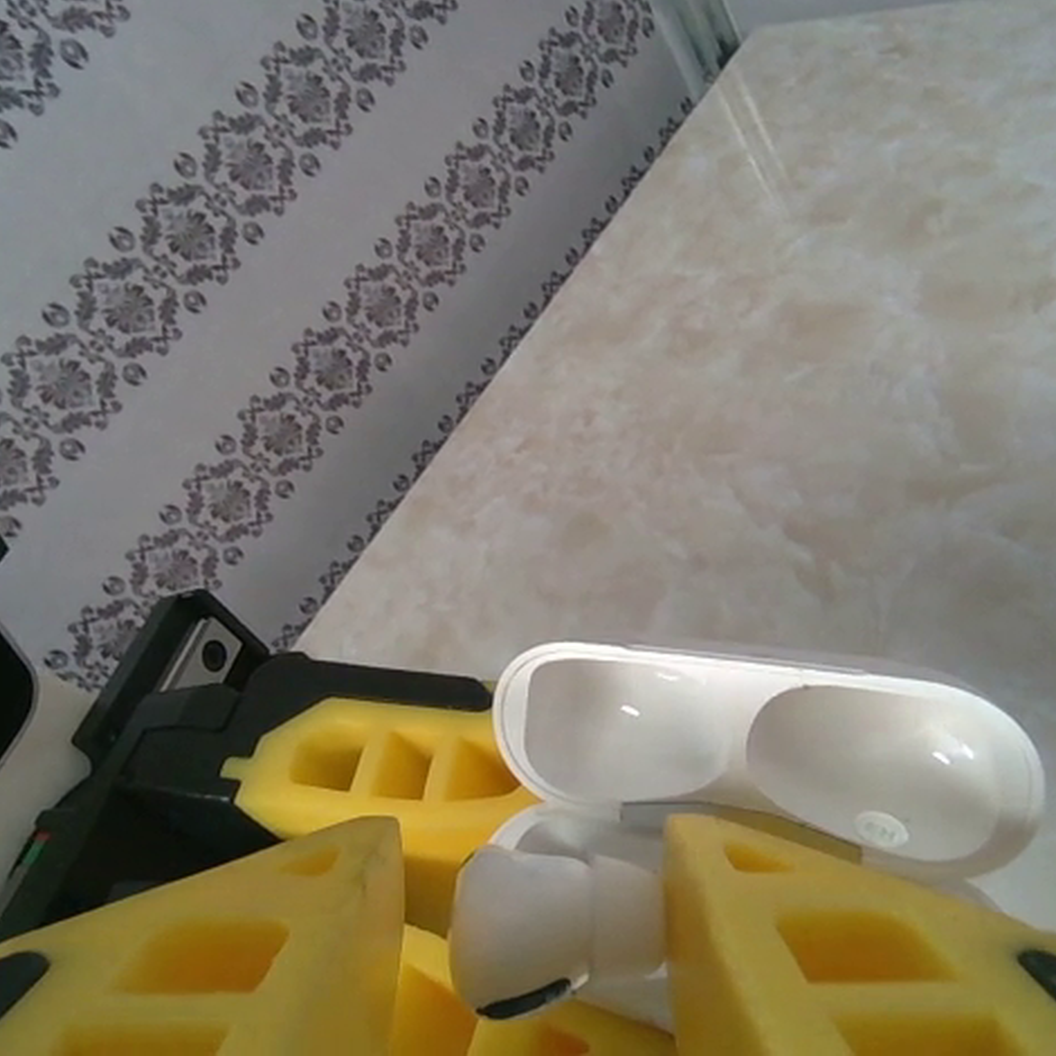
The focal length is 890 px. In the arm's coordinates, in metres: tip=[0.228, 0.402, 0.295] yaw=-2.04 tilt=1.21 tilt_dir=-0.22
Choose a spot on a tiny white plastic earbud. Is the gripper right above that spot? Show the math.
Tiny white plastic earbud: pixel (544, 922)
Spot straight below the gripper: (534, 860)
Error right in the image ≈ 0.004 m
Error up in the image ≈ -0.007 m
Image right, in the arm's axes = (cos(yaw), sin(yaw)) = (cos(-2.04), sin(-2.04)) = (-0.452, -0.892)
Image up, in the arm's axes = (-sin(yaw), cos(yaw)) = (0.892, -0.452)
Move = error right * image right + error up * image up = 0.004 * (-0.452, -0.892) + (-0.007) * (0.892, -0.452) = (-0.008, 0.000) m
New position = tip + move = (0.228, 0.402) + (-0.008, 0.000) = (0.220, 0.402) m
Distance to move = sqrt((-0.008)^2 + 0.000^2) = 0.008 m
Lined up (within 0.02 m)? 0.008 < 0.02, so yes
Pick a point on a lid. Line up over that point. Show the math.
Lid: pixel (890, 758)
Spot straight below the gripper: (534, 860)
Error right in the image ≈ 0.035 m
Error up in the image ≈ 0.010 m
Image right, in the arm's axes = (cos(yaw), sin(yaw)) = (cos(-2.04), sin(-2.04)) = (-0.452, -0.892)
Image up, in the arm's axes = (-sin(yaw), cos(yaw)) = (0.892, -0.452)
Move = error right * image right + error up * image up = 0.035 * (-0.452, -0.892) + 0.010 * (0.892, -0.452) = (-0.007, -0.036) m
New position = tip + move = (0.228, 0.402) + (-0.007, -0.036) = (0.221, 0.366) m
Distance to move = sqrt((-0.007)^2 + (-0.036)^2) = 0.037 m
Lined up to begin with (within 0.02 m)? 0.037 >= 0.02, so no
